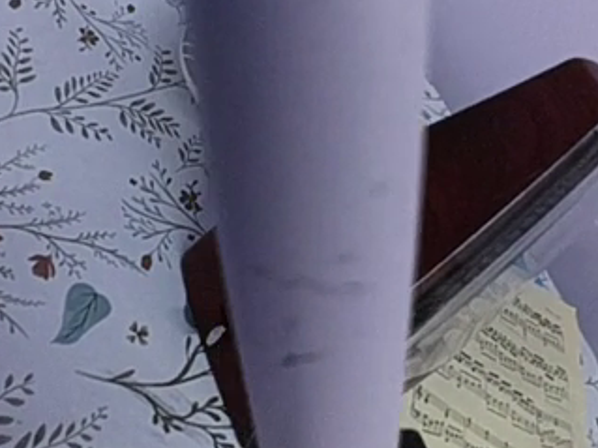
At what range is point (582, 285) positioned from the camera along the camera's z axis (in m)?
0.607

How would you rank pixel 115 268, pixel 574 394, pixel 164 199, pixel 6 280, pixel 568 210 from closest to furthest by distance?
1. pixel 568 210
2. pixel 6 280
3. pixel 115 268
4. pixel 164 199
5. pixel 574 394

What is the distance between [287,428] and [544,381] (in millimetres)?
454

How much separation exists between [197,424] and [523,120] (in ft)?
0.585

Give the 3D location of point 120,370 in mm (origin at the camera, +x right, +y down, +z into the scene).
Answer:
(-73, 61, 253)

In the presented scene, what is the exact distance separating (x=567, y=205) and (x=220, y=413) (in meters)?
0.168

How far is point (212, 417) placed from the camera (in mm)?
269

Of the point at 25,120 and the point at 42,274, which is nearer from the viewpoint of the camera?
the point at 42,274

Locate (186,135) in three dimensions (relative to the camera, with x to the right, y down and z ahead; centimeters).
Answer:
(-6.4, -4.9, 35.6)

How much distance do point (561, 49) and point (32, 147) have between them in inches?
20.75

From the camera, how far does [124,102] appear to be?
0.336 meters

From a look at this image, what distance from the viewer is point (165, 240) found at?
306 mm

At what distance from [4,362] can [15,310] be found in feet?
0.075

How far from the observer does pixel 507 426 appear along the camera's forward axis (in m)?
0.394

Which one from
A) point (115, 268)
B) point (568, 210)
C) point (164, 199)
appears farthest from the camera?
point (164, 199)

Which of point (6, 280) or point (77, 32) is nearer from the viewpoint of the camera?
point (6, 280)

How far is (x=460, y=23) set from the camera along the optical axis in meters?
0.674

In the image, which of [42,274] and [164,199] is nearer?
[42,274]

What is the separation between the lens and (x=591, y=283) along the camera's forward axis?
1.967 feet

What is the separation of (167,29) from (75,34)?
75mm

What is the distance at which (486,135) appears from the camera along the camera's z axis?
207 mm

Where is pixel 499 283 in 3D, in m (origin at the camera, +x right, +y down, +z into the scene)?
(0.075, 0.024, 0.233)

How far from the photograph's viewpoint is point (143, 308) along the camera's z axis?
0.909 feet
